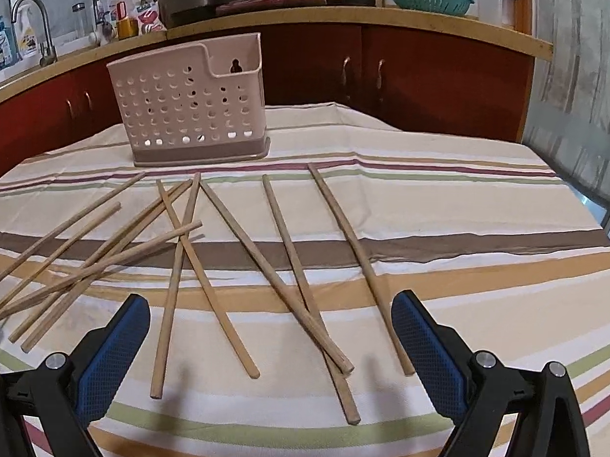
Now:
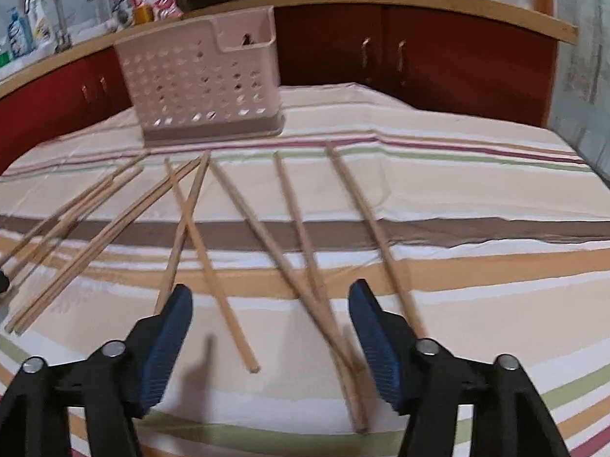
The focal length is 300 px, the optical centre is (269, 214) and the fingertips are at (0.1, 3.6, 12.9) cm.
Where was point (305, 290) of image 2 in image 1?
[297, 304]
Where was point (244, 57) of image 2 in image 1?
[232, 83]
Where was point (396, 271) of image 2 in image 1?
[377, 285]
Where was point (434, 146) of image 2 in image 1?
[411, 166]
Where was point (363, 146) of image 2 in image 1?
[344, 168]
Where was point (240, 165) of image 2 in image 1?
[230, 188]
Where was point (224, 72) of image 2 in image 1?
[213, 97]
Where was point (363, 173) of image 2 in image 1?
[345, 194]
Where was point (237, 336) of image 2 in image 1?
[237, 347]
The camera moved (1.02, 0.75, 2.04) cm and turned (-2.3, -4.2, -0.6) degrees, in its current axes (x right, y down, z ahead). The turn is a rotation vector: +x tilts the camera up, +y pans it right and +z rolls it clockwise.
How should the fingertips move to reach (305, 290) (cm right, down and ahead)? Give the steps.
Same point in image 1: (297, 304)
Lens distortion: small
Without the rotation = (297, 304) rotated by (2.3, 4.2, 0.6) degrees = (318, 292)
Shift in x = 318 - 305 = 13 px
Pixels from centre = 318 - 269 = 49 px
Depth = (focal length · move right - pixels from centre · move ahead) / shift = (300 · 1.02 - 49 · 2.04) / 13 = (306 - 99.96) / 13 = 206.04 / 13 = 15.8 cm
Right of the camera = (x - centre x) · depth / focal length = (305 - 269) · 15.8 / 300 = 1.9 cm
Down from the camera = (y - centre y) · depth / focal length = (290 - 214) · 15.8 / 300 = 4.0 cm
From the fingertips = (right, down, depth) - fingertips = (1.9, 4.0, 15.8) - (0.1, 3.6, 12.9) = (1.8, 0.4, 2.9) cm
Between the fingers? no
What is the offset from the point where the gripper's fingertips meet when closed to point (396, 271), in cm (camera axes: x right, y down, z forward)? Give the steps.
Same point in image 1: (377, 285)
Lens distortion: small
Without the rotation = (377, 285) rotated by (2.3, 4.2, 0.6) degrees = (401, 276)
Shift in x = 401 - 396 = 5 px, too small to triangulate
Depth ≈ 16.1 cm
Right of the camera ≈ 7.4 cm
Down from the camera ≈ 3.3 cm
From the fingertips = (right, down, depth) - fingertips = (7.4, 3.3, 16.1) - (0.1, 3.6, 12.9) = (7.3, -0.3, 3.2) cm
Between the fingers? no
